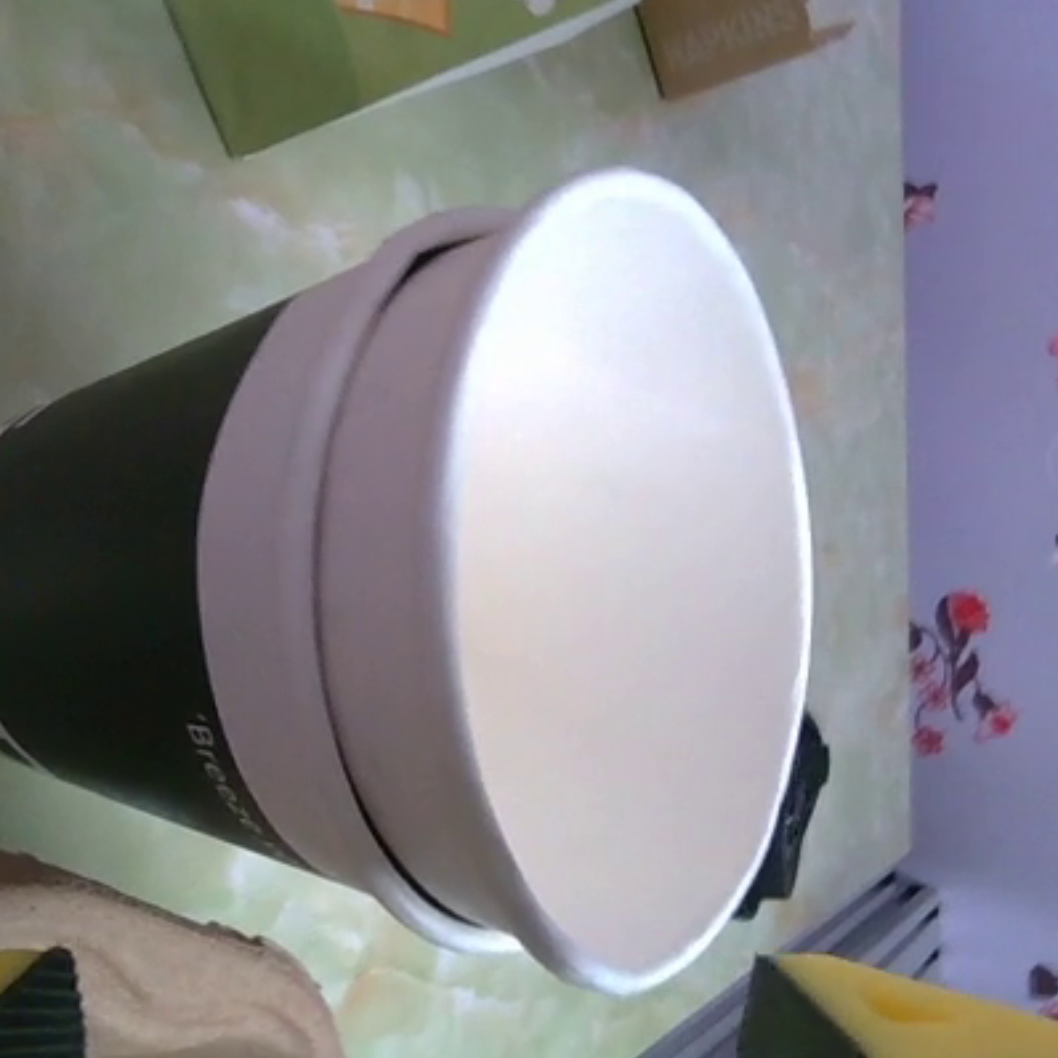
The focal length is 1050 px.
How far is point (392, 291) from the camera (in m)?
0.099
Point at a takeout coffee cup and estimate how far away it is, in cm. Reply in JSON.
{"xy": [405, 586], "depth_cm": 8.6}
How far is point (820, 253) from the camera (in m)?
0.547
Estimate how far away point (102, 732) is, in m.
0.130
